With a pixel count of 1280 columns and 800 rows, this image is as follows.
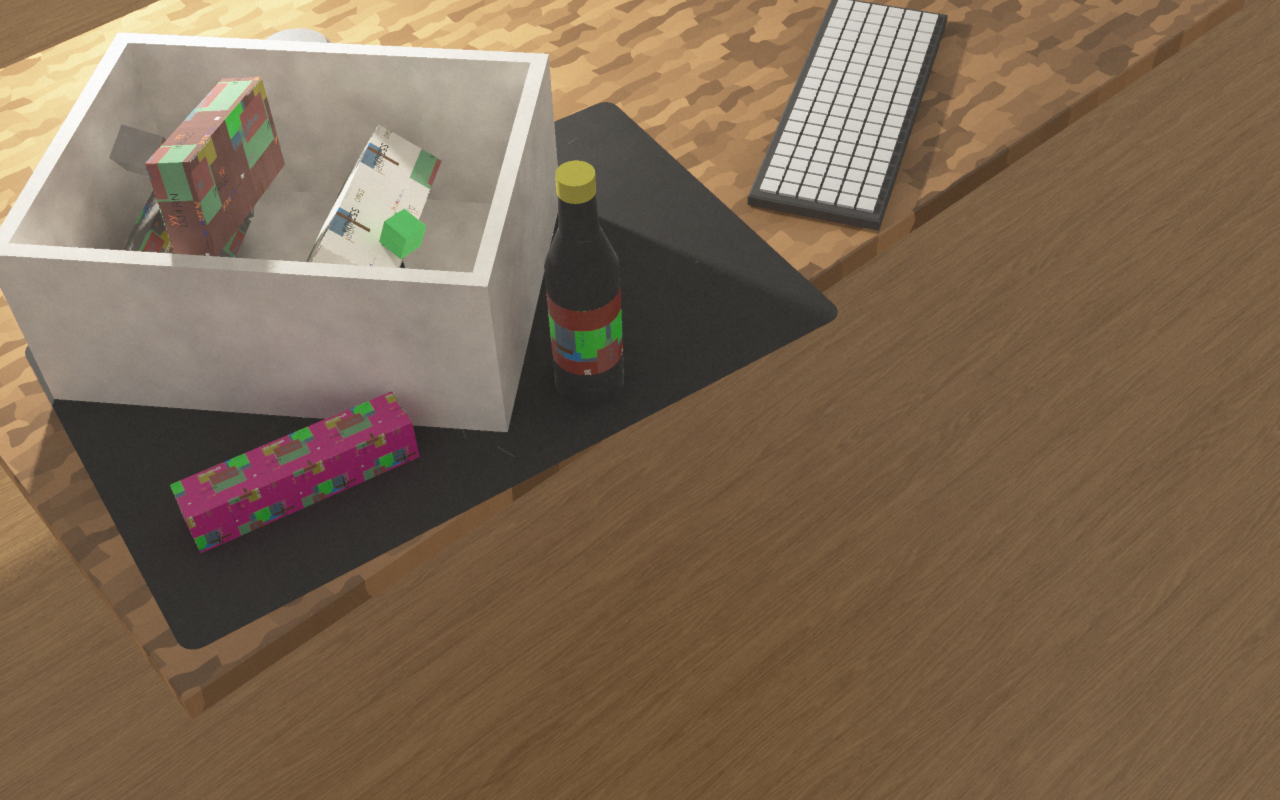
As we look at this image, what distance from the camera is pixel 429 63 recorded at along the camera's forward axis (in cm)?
130.0

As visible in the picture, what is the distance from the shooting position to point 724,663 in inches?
79.82

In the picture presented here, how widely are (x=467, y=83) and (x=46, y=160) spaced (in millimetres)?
364

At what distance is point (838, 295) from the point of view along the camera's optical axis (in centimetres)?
251.0

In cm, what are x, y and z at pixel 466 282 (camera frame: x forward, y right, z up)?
(110.0, -13.2, 8.9)

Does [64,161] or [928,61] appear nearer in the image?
[64,161]

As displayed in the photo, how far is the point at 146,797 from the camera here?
6.270ft

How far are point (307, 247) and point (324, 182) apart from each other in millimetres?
80

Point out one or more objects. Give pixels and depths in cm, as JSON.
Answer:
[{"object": "block", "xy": [135, 149], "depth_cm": 125.1}, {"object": "cube", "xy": [402, 233], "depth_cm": 119.0}]

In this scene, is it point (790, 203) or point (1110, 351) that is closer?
point (790, 203)

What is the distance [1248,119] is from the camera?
110.57 inches

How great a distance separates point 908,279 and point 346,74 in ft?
4.664

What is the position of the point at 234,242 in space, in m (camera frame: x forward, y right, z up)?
(1.345, -0.376, 0.146)

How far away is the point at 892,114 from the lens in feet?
4.841

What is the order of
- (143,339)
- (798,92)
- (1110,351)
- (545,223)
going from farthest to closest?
(1110,351) > (798,92) > (545,223) > (143,339)

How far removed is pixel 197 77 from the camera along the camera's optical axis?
4.401 feet

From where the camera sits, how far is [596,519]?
86.59 inches

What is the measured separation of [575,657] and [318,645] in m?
0.367
